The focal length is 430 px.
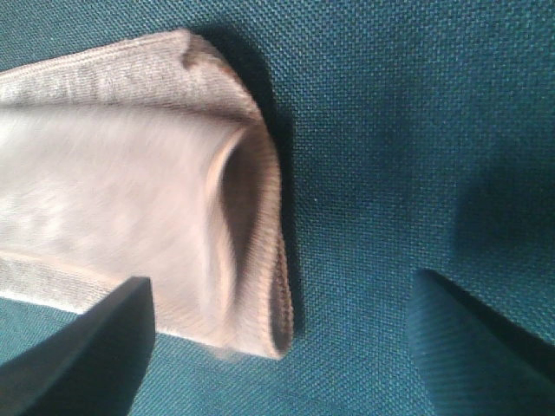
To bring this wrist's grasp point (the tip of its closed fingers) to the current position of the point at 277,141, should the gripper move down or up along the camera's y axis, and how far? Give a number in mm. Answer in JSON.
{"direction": "up", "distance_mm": 49}

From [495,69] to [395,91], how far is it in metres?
0.027

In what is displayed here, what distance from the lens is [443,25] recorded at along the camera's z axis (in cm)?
12.1

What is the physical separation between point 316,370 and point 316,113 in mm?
99

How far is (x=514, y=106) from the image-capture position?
0.118 meters

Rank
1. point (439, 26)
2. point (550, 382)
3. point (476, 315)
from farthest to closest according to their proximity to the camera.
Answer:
point (439, 26)
point (476, 315)
point (550, 382)

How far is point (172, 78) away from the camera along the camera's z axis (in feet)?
0.507

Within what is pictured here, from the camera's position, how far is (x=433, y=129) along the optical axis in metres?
0.129

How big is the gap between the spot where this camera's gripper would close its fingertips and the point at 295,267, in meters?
0.042

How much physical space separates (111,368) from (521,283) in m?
0.113

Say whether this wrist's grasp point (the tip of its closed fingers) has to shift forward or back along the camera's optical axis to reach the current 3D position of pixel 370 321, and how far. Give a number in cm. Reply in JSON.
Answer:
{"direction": "forward", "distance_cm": 3.3}

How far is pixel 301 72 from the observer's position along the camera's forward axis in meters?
0.143

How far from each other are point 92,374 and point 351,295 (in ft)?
0.308

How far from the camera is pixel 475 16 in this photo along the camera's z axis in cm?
11.8

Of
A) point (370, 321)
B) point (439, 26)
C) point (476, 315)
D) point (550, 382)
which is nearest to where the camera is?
point (550, 382)

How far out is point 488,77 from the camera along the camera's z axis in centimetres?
11.9

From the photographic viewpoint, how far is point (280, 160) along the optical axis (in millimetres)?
153

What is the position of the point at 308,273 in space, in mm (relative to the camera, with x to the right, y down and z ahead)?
(11, 30, 160)

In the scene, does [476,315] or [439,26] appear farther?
[439,26]

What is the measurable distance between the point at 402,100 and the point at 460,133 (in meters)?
0.019

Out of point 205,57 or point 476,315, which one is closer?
point 476,315

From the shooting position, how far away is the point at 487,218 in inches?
5.05

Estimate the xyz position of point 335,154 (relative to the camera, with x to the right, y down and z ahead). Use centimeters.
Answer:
(1.9, -1.3, 14.4)

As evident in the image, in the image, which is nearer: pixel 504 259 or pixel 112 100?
pixel 504 259

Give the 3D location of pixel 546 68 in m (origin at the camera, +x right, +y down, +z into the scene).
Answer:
(0.069, -0.032, 0.113)

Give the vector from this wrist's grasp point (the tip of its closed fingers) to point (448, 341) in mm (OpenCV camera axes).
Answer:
(38, 2, -23)

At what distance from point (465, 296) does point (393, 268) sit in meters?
0.046
